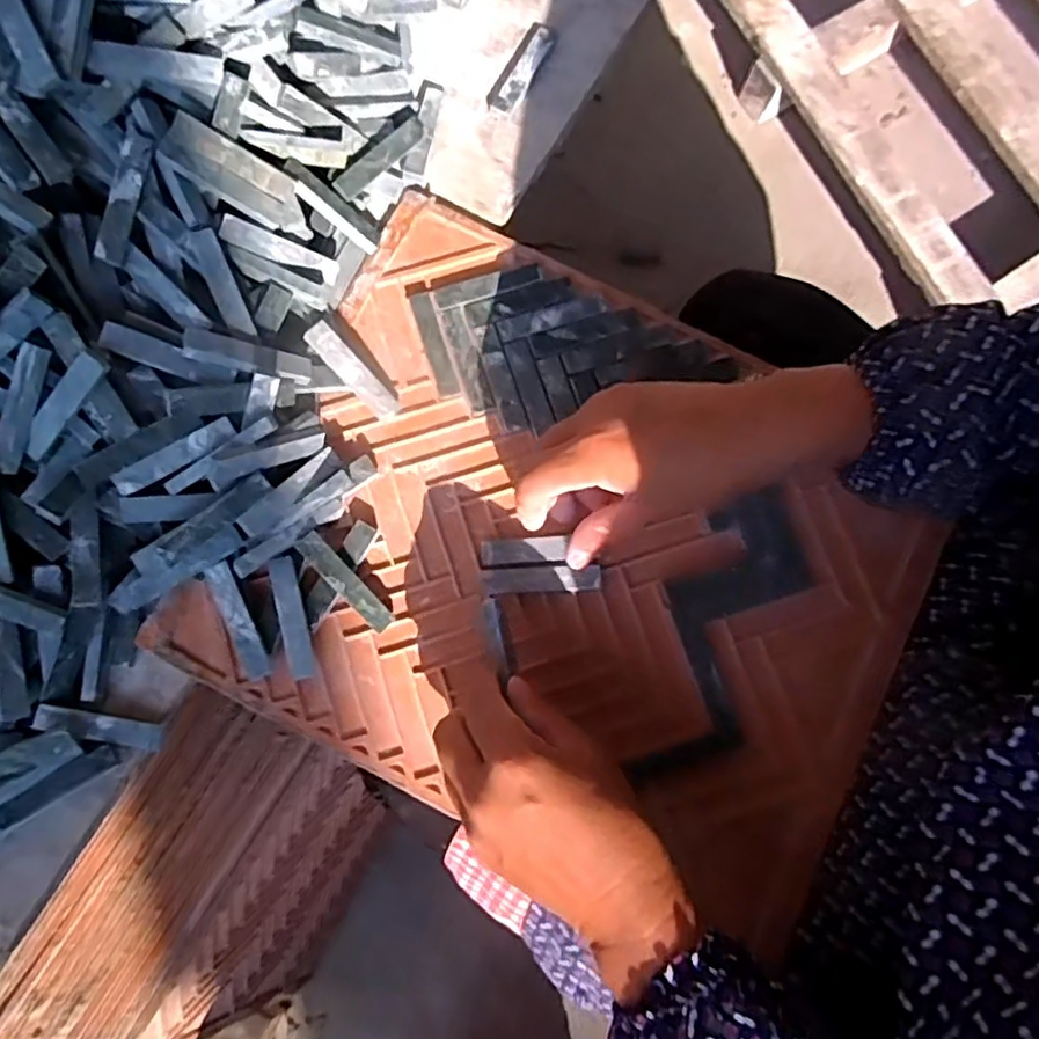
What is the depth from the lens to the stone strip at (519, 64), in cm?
44.3
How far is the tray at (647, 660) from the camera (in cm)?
39.3
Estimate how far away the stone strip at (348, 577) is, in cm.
38.2
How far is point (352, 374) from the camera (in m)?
0.400
